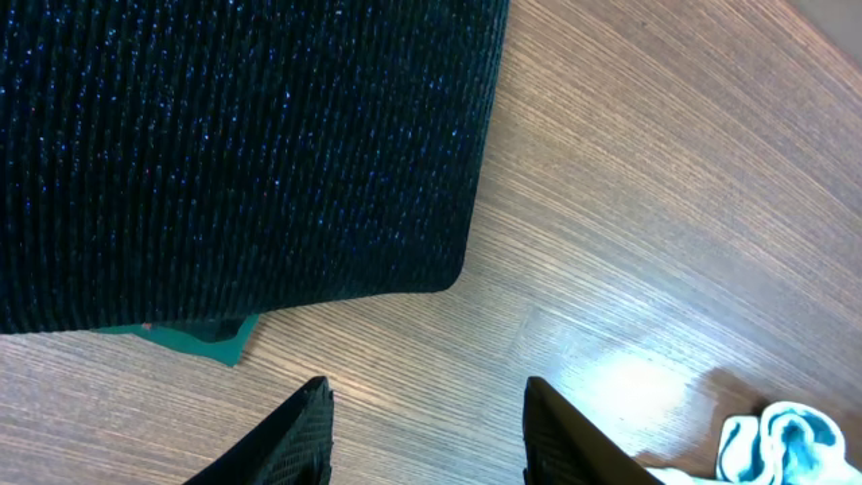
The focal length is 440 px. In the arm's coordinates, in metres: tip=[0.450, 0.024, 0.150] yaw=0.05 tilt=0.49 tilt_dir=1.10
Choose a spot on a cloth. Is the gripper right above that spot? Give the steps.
Cloth: pixel (783, 446)
Spot straight below the gripper: (357, 290)
Gap right in the picture ≈ 0.331 m
Gap up in the picture ≈ -0.132 m
Picture right, in the arm's axes = (cos(yaw), sin(yaw)) = (cos(0.05), sin(0.05)) = (0.999, 0.050)
Picture up, in the arm's axes = (-sin(yaw), cos(yaw)) = (-0.050, 0.999)
Move = gap right × picture right + gap up × picture up = 0.331 × (0.999, 0.050) + (-0.132) × (-0.050, 0.999) = (0.337, -0.115) m
Target = tip + move = (0.450, 0.024) + (0.337, -0.115) = (0.787, -0.091) m
Length of the move = √(0.337² + (-0.115)²) = 0.356 m
Lined up (within 0.02 m)? 0.356 ≥ 0.02, so no
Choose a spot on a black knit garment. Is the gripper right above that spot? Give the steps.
Black knit garment: pixel (244, 136)
Spot straight below the gripper: (357, 290)
Gap right in the picture ≈ -0.040 m
Gap up in the picture ≈ 0.058 m
Picture right, in the arm's axes = (cos(yaw), sin(yaw)) = (cos(0.05), sin(0.05)) = (0.999, 0.050)
Picture up, in the arm's axes = (-sin(yaw), cos(yaw)) = (-0.050, 0.999)
Move = gap right × picture right + gap up × picture up = -0.040 × (0.999, 0.050) + 0.058 × (-0.050, 0.999) = (-0.043, 0.056) m
Target = tip + move = (0.450, 0.024) + (-0.043, 0.056) = (0.407, 0.080) m
Length of the move = √((-0.043)² + 0.056²) = 0.071 m
Lined up (within 0.02 m)? 0.071 ≥ 0.02, so no
